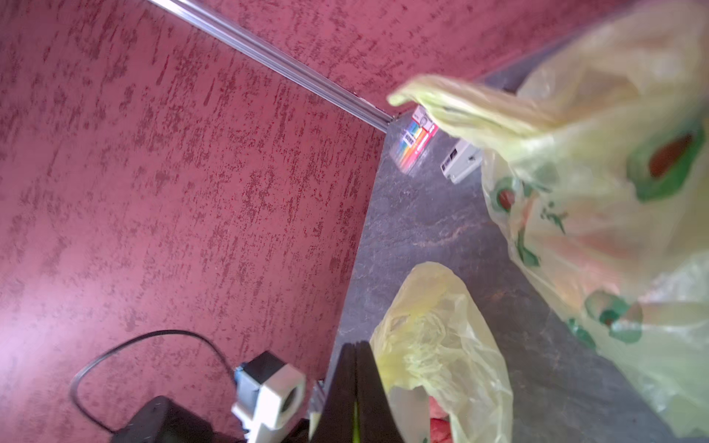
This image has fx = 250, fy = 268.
Operator: Of the point at (475, 171) and the point at (610, 315), which has the smaller depth?
(a) the point at (610, 315)
(b) the point at (475, 171)
Robot: a
Operator: Please tell me the depth of the point at (74, 240) as seen from the camera.
(a) 28.7 cm
(b) 46.2 cm
Robot: b
Operator: Looking at this photo, is the point at (55, 302) or the point at (614, 124) farther from where the picture was taken?
(a) the point at (614, 124)
(b) the point at (55, 302)
Robot: b
Operator: Check which of the point at (597, 339) and the point at (619, 48) is farther from the camera.
(a) the point at (619, 48)
(b) the point at (597, 339)
Robot: b
Operator: What is the Euclidean distance between the point at (614, 124) and the point at (475, 171)?
(a) 31.2 cm
(b) 65.6 cm
Robot: a
Operator: Straight-line distance, the point at (619, 48) to the point at (610, 315)?
(a) 6.5 cm
(b) 14.4 cm
(c) 9.7 cm
(d) 21.3 cm
Robot: b
